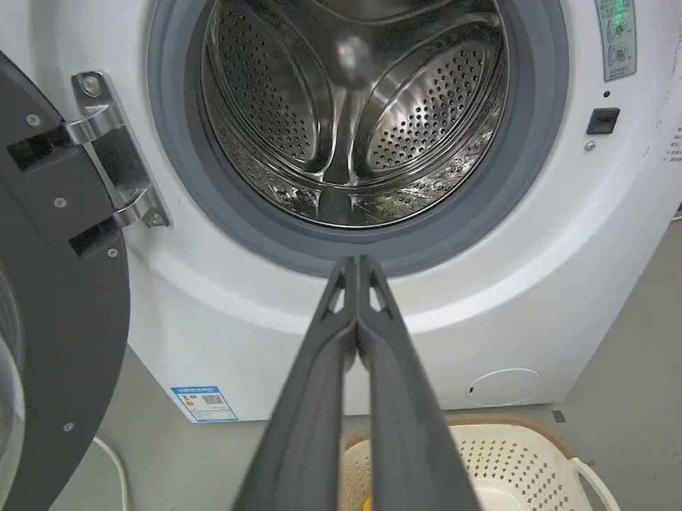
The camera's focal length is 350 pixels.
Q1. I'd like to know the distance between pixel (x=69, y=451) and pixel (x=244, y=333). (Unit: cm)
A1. 18.7

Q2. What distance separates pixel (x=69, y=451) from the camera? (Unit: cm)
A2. 31.4

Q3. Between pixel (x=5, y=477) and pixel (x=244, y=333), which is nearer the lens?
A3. pixel (x=5, y=477)

